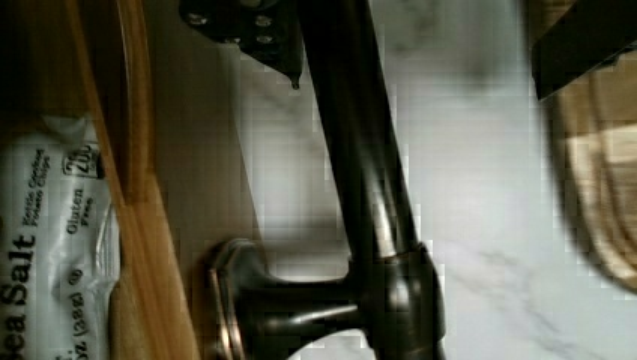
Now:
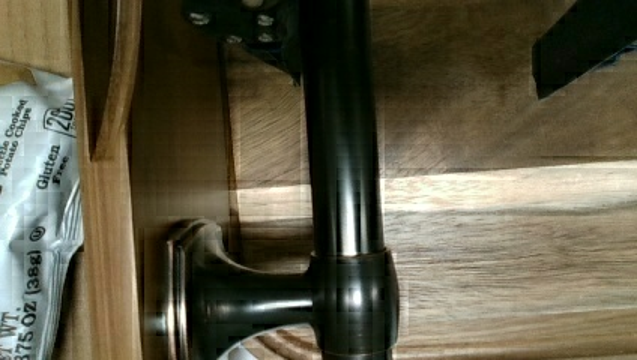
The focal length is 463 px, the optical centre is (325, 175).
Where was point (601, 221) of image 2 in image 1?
out of view
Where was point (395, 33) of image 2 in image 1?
out of view
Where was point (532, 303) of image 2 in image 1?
out of view
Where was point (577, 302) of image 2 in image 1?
out of view
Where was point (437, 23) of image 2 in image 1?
out of view
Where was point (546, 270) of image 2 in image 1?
out of view
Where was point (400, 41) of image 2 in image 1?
out of view
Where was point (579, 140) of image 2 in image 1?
out of view
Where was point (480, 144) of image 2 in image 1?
out of view
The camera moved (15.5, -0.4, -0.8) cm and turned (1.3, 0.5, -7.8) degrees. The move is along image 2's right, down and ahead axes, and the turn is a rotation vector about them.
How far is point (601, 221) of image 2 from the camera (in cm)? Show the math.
Same point in image 1: out of view, so can't triangulate
Estimated depth ~ 20.1 cm
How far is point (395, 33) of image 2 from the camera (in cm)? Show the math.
Same point in image 1: out of view, so can't triangulate
Estimated depth ~ 20.1 cm
